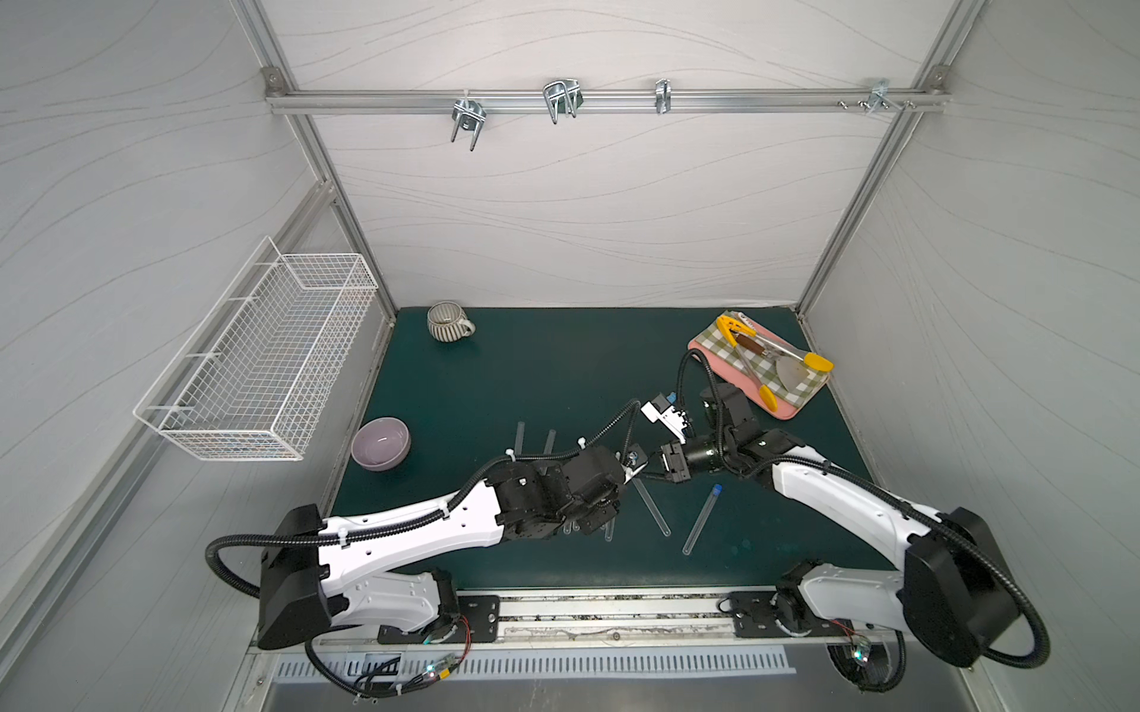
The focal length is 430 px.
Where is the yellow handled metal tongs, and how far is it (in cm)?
(732, 329), 116.4 cm
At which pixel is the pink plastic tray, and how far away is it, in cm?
(772, 333), 117.2 cm
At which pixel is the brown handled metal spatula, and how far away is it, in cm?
(792, 372), 108.9 cm
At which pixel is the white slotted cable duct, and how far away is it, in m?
(769, 659), 0.717 m
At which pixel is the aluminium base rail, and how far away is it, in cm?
(527, 615), 76.1 cm
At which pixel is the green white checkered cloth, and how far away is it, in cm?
(781, 371), 107.6 cm
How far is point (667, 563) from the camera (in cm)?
83.7
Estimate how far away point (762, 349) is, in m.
1.119
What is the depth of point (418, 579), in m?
0.621
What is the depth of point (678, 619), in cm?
76.2
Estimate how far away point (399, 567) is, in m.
0.463
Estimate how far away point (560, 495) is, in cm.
54.2
